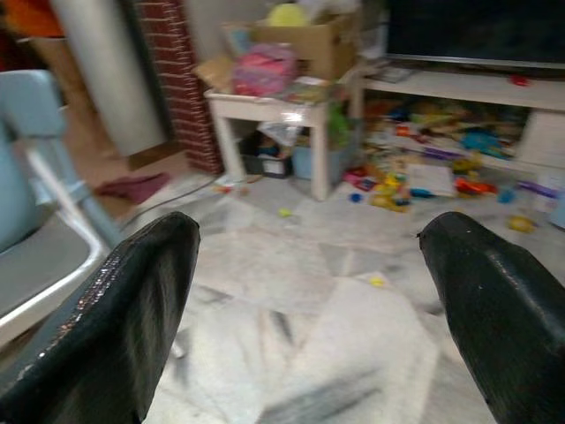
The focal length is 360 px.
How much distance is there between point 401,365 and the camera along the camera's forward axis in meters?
0.877

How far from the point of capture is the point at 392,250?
1.151 m

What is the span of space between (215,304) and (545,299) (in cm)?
108.2

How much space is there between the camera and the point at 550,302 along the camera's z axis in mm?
60

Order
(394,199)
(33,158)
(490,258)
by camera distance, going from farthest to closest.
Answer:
(394,199)
(33,158)
(490,258)

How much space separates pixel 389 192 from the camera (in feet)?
4.438

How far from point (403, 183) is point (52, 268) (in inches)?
45.52

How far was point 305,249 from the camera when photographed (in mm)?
1203

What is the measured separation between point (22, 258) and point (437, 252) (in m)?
0.909

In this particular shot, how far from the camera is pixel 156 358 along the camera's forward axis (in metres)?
0.075

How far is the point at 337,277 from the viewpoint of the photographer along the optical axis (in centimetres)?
109.6

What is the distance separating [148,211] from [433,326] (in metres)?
1.131

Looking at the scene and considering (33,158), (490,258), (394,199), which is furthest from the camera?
(394,199)

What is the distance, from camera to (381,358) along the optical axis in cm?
89.5

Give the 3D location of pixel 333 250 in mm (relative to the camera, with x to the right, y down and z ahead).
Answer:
(169, 139, 1183)

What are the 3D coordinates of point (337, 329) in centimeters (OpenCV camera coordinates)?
(15.1, 32.7, 96.7)

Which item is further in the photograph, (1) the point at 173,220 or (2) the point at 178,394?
(2) the point at 178,394

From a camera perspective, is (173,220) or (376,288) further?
(376,288)

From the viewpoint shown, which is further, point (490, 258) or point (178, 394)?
point (178, 394)

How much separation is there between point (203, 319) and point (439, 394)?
0.643 meters

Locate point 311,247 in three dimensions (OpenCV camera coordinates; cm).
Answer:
(9.8, 13.3, 120.6)

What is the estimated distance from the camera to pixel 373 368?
878 millimetres

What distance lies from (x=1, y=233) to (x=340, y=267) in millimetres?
873
